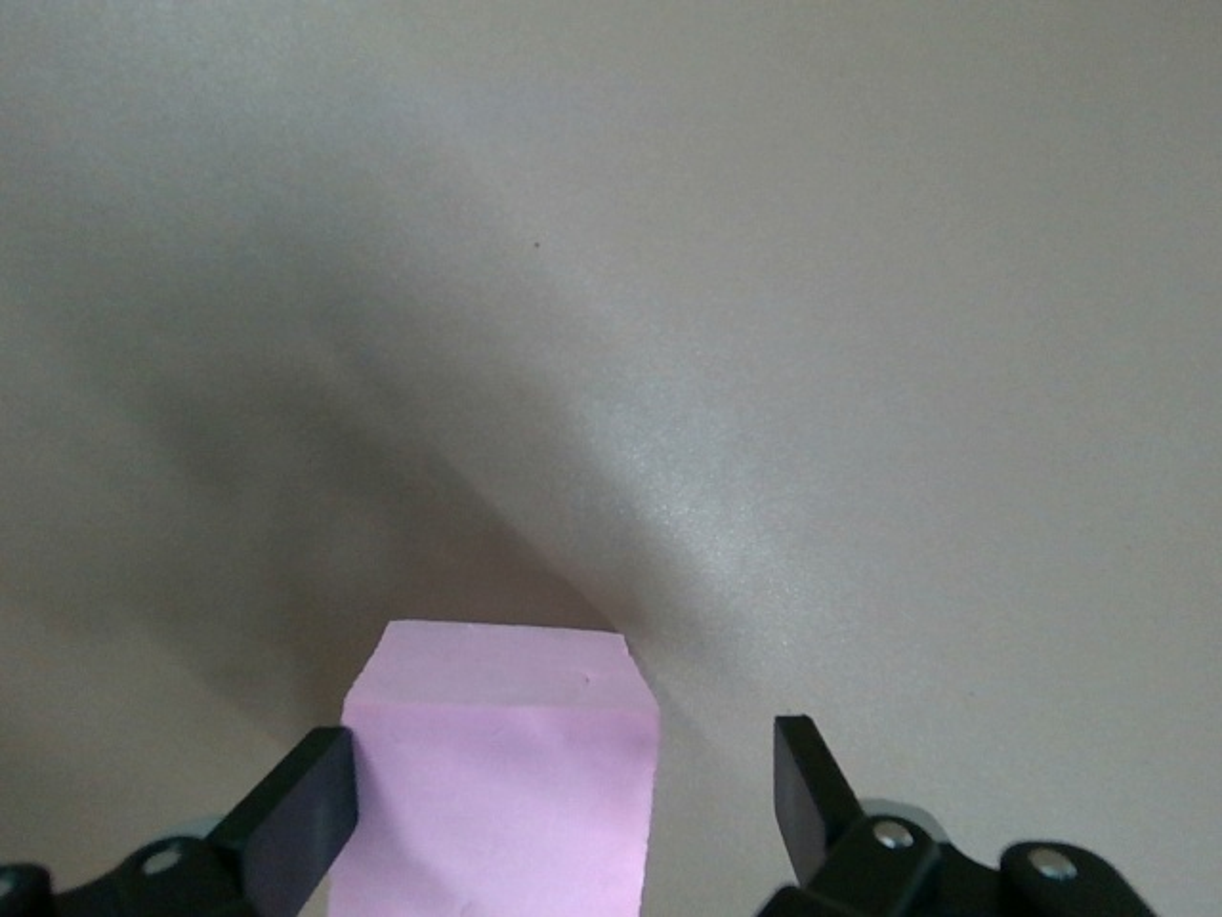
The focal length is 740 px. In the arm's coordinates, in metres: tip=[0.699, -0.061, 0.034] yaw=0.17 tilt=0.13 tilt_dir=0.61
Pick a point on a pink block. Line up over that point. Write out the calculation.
Pink block: pixel (506, 740)
Spot straight below the gripper: (567, 730)
Gap right in the image ≈ -0.013 m
Gap up in the image ≈ 0.006 m
Image right, in the arm's axes = (cos(yaw), sin(yaw)) = (cos(0.17), sin(0.17)) = (0.986, 0.169)
Image up, in the arm's axes = (-sin(yaw), cos(yaw)) = (-0.169, 0.986)
Move = gap right · image right + gap up · image up = -0.013 · (0.986, 0.169) + 0.006 · (-0.169, 0.986) = (-0.014, 0.004) m
Goal = tip + move = (0.699, -0.061) + (-0.014, 0.004) = (0.685, -0.057) m
Distance to move = √((-0.014)² + 0.004²) = 0.015 m
Lined up before moving (within 0.02 m)? 0.015 < 0.02, so yes
